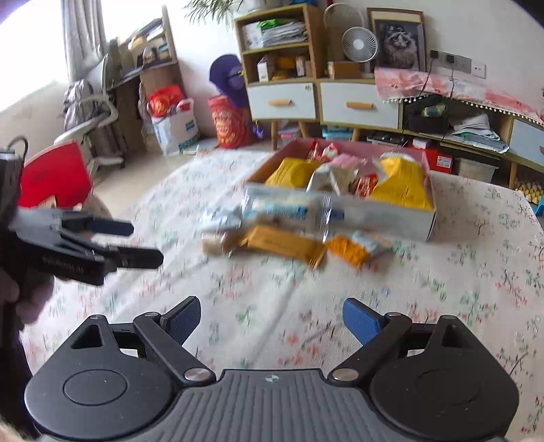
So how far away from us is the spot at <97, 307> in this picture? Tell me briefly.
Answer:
260 mm, roughly.
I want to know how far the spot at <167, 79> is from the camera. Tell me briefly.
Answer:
Its depth is about 1563 mm.
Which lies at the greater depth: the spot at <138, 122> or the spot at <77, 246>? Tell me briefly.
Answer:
The spot at <138, 122> lies farther out.
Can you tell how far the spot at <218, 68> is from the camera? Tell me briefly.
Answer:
1156 mm from the camera.
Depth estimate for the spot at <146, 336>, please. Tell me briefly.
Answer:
Maybe 71 mm.
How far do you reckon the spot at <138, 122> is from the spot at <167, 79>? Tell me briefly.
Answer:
Close to 533 mm.
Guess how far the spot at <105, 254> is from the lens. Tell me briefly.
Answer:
The camera is 156 mm from the spot at <105, 254>.
